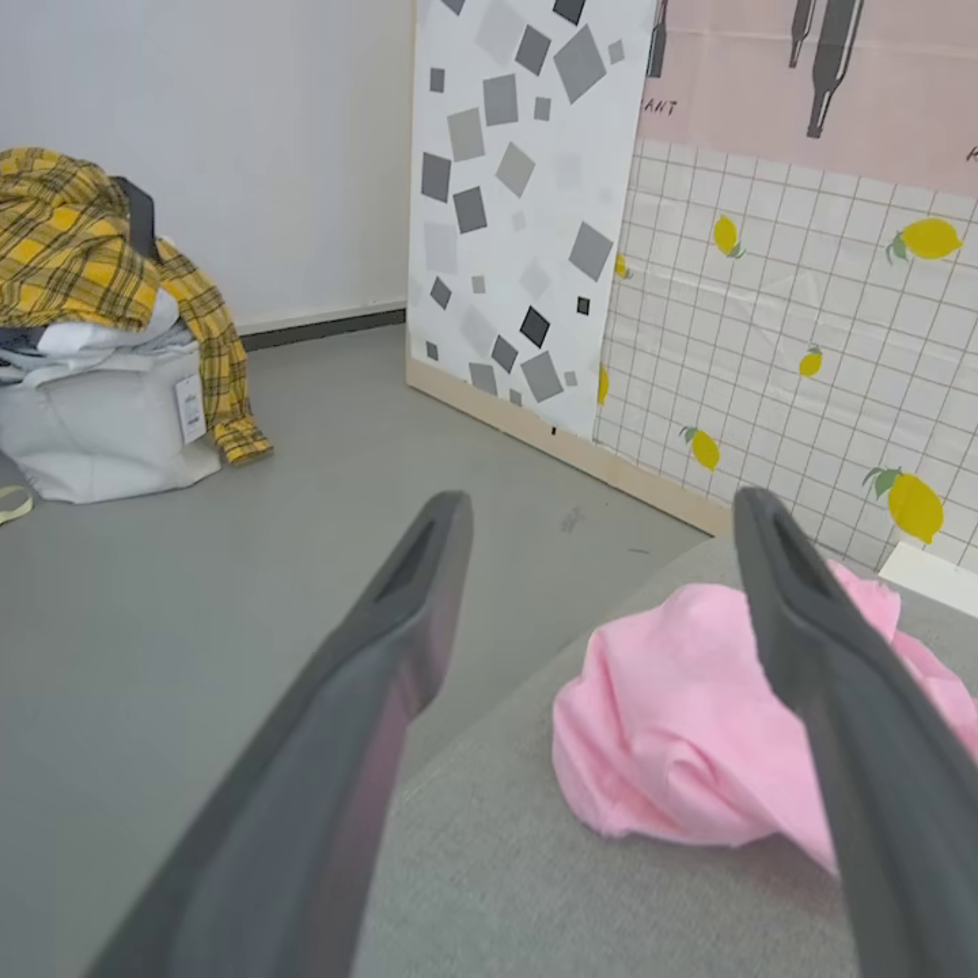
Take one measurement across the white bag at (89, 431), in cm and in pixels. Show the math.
Real size ≈ 31.6 cm
Edges: (0, 449), (200, 409)
Size in pixels = √((200 − 0)² + (449 − 409)²) = 204 px
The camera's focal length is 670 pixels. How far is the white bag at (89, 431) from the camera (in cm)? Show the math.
Distance = focal length × real size ÷ size in pixels = 670 × 31.6 ÷ 204 = 103.8 cm
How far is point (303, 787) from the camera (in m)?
0.063
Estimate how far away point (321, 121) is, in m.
1.581
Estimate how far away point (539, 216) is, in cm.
118.1
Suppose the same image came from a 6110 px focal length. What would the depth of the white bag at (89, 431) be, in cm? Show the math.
Distance = focal length × real size ÷ size in pixels = 6110 × 31.6 ÷ 204 = 946.5 cm
